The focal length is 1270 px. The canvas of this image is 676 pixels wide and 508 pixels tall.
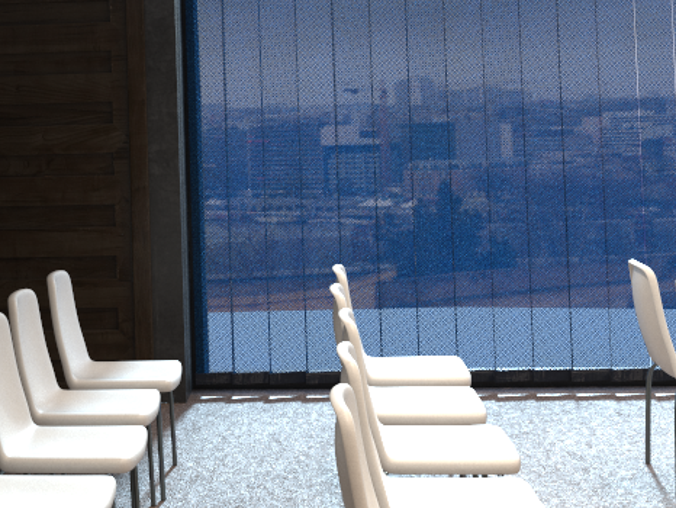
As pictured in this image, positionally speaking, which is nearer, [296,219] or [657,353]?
[657,353]

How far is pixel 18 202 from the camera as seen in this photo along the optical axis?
6.94m

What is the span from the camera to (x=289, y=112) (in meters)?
7.12

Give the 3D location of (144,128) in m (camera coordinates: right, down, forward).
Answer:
(-1.05, -0.68, 6.87)

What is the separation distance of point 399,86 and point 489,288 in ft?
3.97

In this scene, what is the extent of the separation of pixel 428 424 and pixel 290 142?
273cm

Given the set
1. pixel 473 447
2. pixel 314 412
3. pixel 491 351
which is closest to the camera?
pixel 473 447

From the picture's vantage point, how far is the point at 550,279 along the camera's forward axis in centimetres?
722

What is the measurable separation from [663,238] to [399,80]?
1.65m

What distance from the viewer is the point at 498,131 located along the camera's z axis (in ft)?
23.4

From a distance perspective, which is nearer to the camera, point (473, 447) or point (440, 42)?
point (473, 447)

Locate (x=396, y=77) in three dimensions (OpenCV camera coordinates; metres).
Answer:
(0.33, -0.98, 7.10)

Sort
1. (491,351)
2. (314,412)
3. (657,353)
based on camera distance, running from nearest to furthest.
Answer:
(657,353)
(314,412)
(491,351)

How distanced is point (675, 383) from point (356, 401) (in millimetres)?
4268

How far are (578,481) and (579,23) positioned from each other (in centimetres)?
264

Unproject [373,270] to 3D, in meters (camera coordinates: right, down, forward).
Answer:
(0.19, 0.08, 7.22)

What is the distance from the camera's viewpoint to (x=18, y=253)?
6968 millimetres

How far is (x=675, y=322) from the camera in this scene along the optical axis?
727 centimetres

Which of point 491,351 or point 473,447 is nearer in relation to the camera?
point 473,447

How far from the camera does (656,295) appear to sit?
17.6 ft

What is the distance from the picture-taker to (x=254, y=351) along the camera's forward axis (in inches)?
286

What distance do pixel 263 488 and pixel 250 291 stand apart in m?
1.87

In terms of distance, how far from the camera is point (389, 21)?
23.1ft
